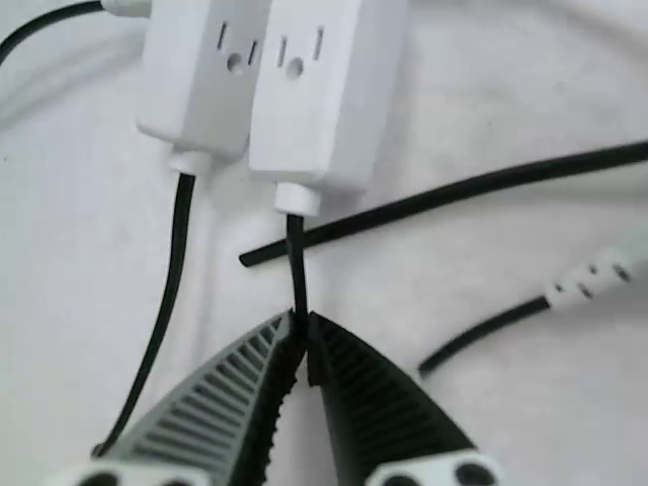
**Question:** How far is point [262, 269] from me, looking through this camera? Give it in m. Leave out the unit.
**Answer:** 0.136

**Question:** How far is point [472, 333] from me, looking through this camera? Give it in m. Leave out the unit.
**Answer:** 0.107

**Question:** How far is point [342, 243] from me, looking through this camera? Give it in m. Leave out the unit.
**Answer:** 0.119

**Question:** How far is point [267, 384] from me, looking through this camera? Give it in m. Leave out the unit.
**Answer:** 0.102

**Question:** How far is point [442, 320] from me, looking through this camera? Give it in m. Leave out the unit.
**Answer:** 0.110

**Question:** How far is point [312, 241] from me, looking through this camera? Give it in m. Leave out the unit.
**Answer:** 0.121

